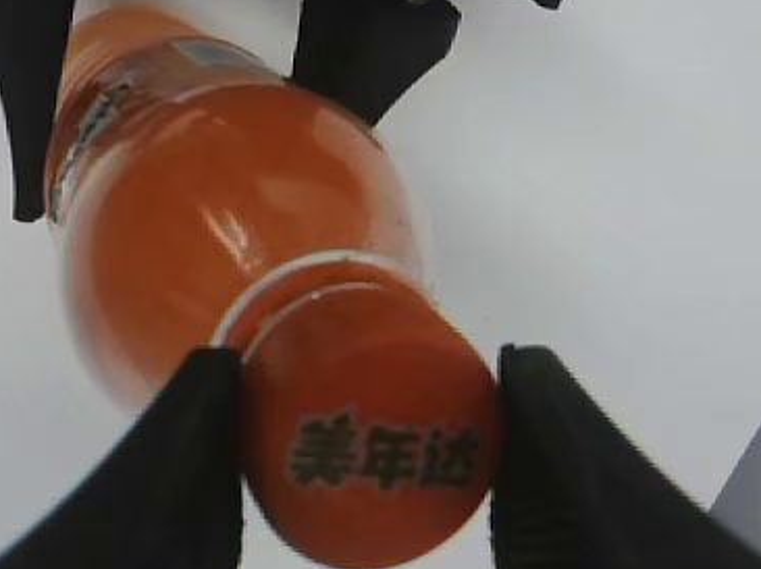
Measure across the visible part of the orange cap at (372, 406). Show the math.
Real size ≈ 3.1 cm
Edge pixels: (372, 285), (372, 567)
Apparent size = 567 − 285 = 282 px
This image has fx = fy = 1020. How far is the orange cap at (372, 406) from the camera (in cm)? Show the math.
Depth = focal length × real size ÷ apparent size = 1020 × 3.1 ÷ 282 = 11.2 cm
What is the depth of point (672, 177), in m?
0.422
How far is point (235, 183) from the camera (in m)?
0.151
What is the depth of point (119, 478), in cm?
8.9
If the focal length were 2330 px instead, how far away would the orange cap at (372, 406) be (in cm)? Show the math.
Depth = focal length × real size ÷ apparent size = 2330 × 3.1 ÷ 282 = 25.6 cm
